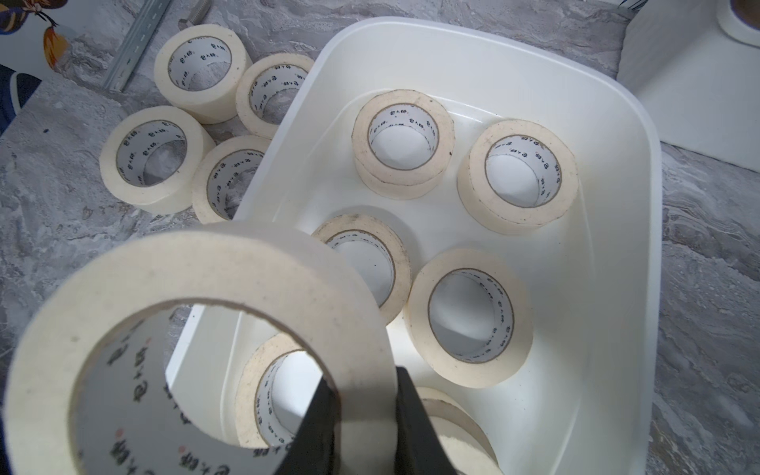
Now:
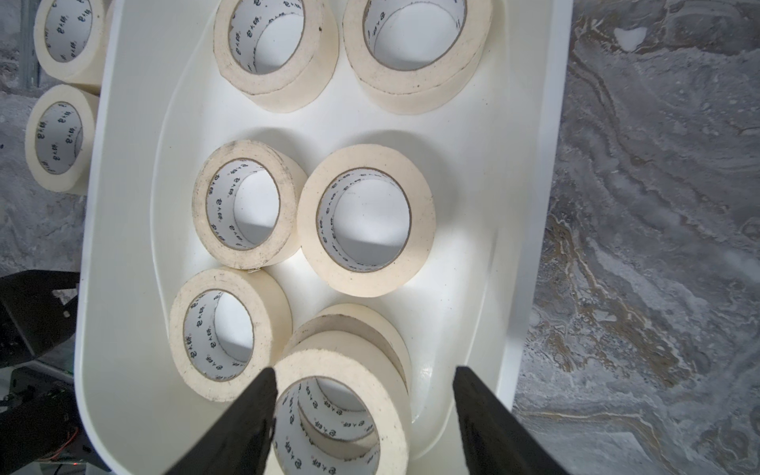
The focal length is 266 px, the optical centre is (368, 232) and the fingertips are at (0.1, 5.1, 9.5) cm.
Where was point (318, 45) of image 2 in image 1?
[446, 164]
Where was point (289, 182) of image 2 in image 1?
[406, 264]
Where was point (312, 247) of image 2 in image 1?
[422, 329]
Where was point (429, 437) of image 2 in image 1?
out of view
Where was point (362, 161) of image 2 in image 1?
[476, 264]
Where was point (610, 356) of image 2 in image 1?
out of view
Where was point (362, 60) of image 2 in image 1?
[482, 187]
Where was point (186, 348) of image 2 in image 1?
[255, 411]
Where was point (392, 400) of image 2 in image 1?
out of view
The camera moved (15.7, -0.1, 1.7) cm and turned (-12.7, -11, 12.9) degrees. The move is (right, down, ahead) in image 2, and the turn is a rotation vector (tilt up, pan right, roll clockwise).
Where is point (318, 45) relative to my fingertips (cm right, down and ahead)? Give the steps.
Match in image 1: (446, 164)
Lens distortion: small
Without the rotation = (446, 164) rotated by (12.7, 11, -12.9) degrees = (488, 62)
Disparity in x = 488 - 318 = 170 px
Pixels from centre = 488 - 368 = 120 px
Depth = (focal length * move right - pixels from centre * move ahead) / disparity = (266 * 15.7 - 120 * 1.7) / 170 = (4176.2 - 204) / 170 = 3972.2 / 170 = 23.4 cm
Right of the camera ≈ -4.4 cm
Down from the camera ≈ -15.4 cm
From the fingertips = (right, down, depth) - fingertips = (-4.4, -15.4, 23.4) - (0.1, 5.1, 9.5) = (-4.5, -20.5, 13.9) cm
Is that point where the fingertips would close? no
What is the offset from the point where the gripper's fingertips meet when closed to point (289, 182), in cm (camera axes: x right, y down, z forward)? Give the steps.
Match in image 1: (406, 264)
Lens distortion: small
Without the rotation = (406, 264) rotated by (12.7, 11, -12.9) degrees = (460, 189)
Disparity in x = 460 - 289 = 171 px
Pixels from centre = 460 - 368 = 92 px
Depth = (focal length * move right - pixels from centre * move ahead) / disparity = (266 * 15.7 - 92 * 1.7) / 171 = (4176.2 - 156.4) / 171 = 4019.8 / 171 = 23.5 cm
Right of the camera ≈ -6.9 cm
Down from the camera ≈ -4.1 cm
From the fingertips = (right, down, depth) - fingertips = (-6.9, -4.1, 23.5) - (0.1, 5.1, 9.5) = (-7.0, -9.2, 14.0) cm
Is that point where the fingertips would close? no
